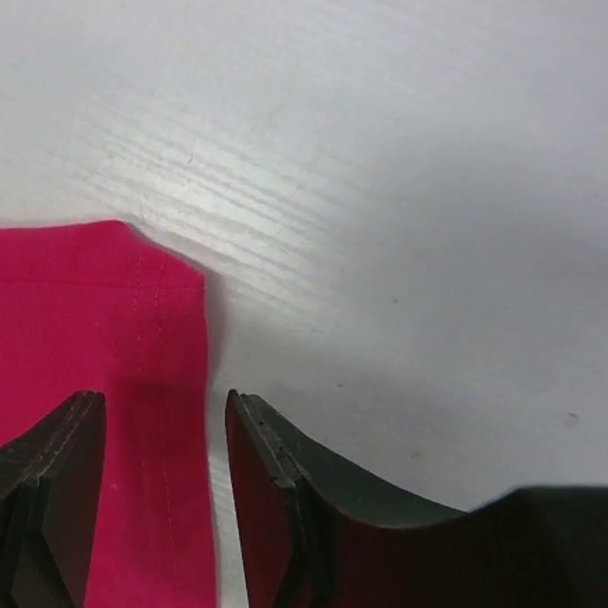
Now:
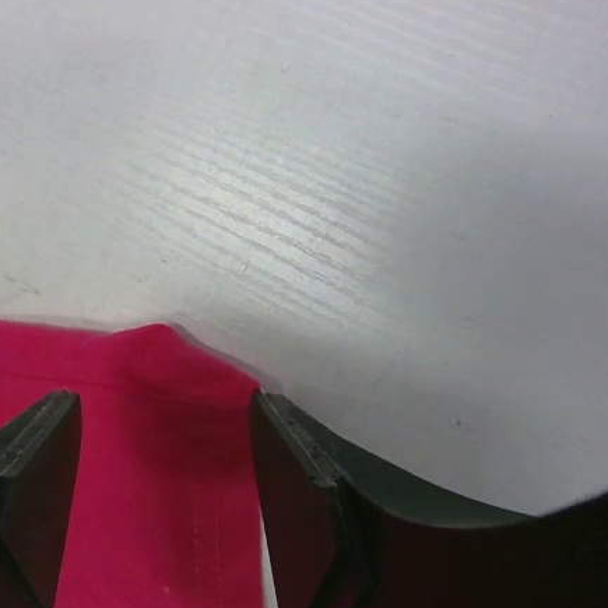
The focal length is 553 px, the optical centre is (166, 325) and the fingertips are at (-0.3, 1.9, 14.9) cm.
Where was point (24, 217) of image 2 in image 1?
out of view
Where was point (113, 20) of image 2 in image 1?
out of view
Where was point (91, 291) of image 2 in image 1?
[37, 192]
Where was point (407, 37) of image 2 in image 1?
out of view
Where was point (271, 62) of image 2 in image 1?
out of view
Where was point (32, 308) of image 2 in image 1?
out of view
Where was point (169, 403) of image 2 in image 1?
[120, 298]
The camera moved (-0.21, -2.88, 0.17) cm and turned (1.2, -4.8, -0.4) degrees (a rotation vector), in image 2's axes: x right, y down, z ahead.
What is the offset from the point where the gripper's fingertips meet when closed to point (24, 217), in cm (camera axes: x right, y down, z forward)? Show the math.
Same point in image 1: out of view, so can't triangulate
Depth by eye ≈ 18.8 cm
Right of the camera = (x − centre x) × depth / focal length = (24 − 166) × 18.8 / 553 = -4.8 cm
Down from the camera = (y − centre y) × depth / focal length = (217 − 325) × 18.8 / 553 = -3.7 cm
From the fingertips = (right, down, depth) − fingertips = (-4.8, -3.7, 18.8) − (-0.3, 1.9, 14.9) = (-4.5, -5.6, 3.9) cm
If I closed now, would that point be between the fingertips? no
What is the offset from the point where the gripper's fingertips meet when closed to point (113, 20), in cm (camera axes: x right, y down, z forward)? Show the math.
Same point in image 1: out of view, so can't triangulate
Depth by eye ≈ 16.8 cm
Right of the camera = (x − centre x) × depth / focal length = (113 − 166) × 16.8 / 553 = -1.6 cm
Down from the camera = (y − centre y) × depth / focal length = (20 − 325) × 16.8 / 553 = -9.3 cm
From the fingertips = (right, down, depth) − fingertips = (-1.6, -9.3, 16.8) − (-0.3, 1.9, 14.9) = (-1.3, -11.2, 1.9) cm
If I closed now, would that point be between the fingertips? no
